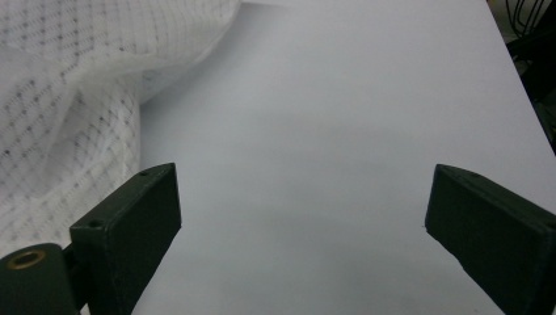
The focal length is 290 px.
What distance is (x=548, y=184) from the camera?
151 mm

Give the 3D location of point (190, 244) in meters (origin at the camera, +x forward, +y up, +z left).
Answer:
(0.136, -0.042, 0.041)

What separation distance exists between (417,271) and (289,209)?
0.065 meters

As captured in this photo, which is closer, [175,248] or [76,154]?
[175,248]

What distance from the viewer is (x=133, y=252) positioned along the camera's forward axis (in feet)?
0.217

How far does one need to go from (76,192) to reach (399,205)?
0.172 m

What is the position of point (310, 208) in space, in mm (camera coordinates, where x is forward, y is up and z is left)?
(146, -26, -17)

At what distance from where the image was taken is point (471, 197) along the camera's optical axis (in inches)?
3.04

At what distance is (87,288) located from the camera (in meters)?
0.058

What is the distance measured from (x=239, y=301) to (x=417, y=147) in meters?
0.128

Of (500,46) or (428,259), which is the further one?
(500,46)

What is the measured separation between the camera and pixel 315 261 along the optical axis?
0.428 feet

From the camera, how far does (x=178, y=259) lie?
0.132 metres

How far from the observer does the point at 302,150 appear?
0.169 meters

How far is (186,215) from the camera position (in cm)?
14.5

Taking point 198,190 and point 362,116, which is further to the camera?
point 362,116

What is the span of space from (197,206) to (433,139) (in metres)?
0.142

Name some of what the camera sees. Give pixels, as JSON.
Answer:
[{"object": "bag", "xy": [67, 99]}]
